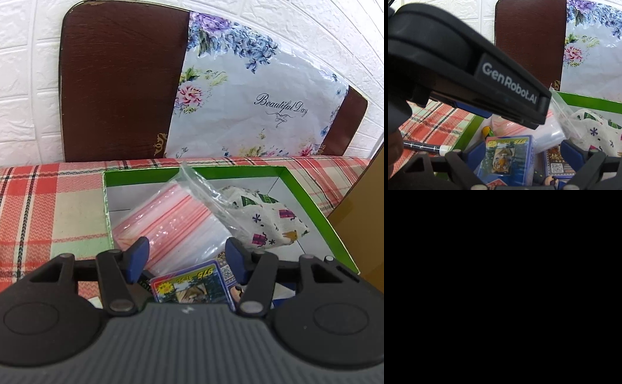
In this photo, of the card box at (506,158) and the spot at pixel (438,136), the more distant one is the spot at pixel (438,136).
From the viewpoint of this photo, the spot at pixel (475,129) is 0.206 m away.
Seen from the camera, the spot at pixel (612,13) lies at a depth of 0.250 m.
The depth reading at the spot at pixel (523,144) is 0.154 m.
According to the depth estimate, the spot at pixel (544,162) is 0.189 m from the camera.
